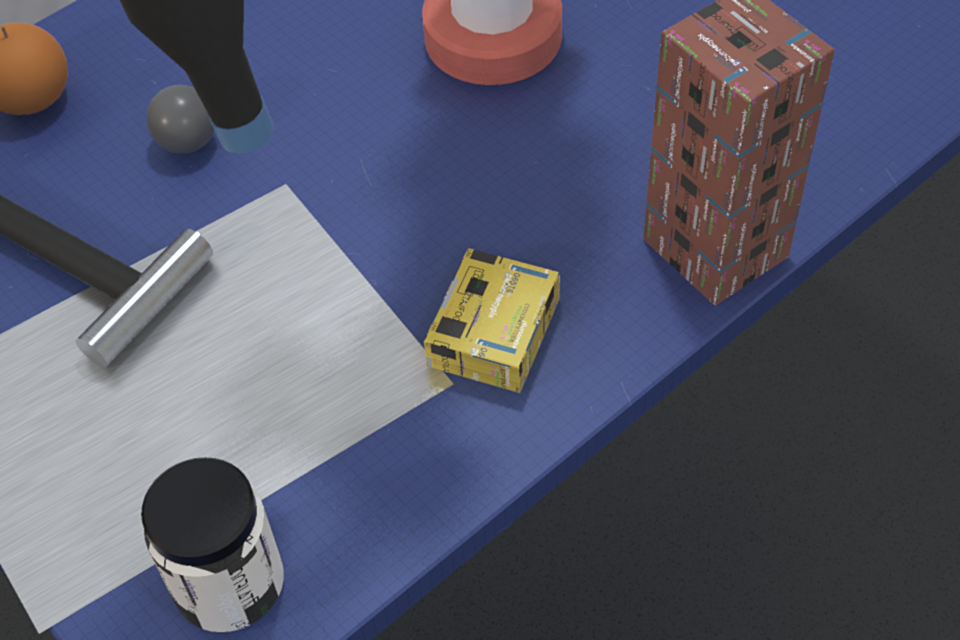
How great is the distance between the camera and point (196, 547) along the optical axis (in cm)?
75.7

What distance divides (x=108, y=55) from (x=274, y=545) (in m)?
0.490

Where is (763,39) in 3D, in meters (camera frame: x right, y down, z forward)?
(0.166, -0.164, 0.831)

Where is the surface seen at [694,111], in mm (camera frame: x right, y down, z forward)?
(129, -125, 854)

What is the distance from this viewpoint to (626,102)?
1.075 m

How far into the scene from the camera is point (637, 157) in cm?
104.1

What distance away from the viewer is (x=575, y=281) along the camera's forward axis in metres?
0.977

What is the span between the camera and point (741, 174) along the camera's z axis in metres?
0.856

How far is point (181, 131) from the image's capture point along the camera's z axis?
102.5 cm

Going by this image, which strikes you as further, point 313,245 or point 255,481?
point 313,245

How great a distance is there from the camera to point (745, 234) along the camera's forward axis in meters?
0.915

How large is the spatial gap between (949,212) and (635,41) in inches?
34.21

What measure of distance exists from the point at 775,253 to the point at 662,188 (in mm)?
95

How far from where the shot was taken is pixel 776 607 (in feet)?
4.988

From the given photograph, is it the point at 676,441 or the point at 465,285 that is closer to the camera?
the point at 465,285

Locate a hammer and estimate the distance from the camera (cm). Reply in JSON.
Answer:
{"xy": [108, 276], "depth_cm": 96.4}

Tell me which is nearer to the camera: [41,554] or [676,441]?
[41,554]

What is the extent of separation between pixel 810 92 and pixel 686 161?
0.090 metres
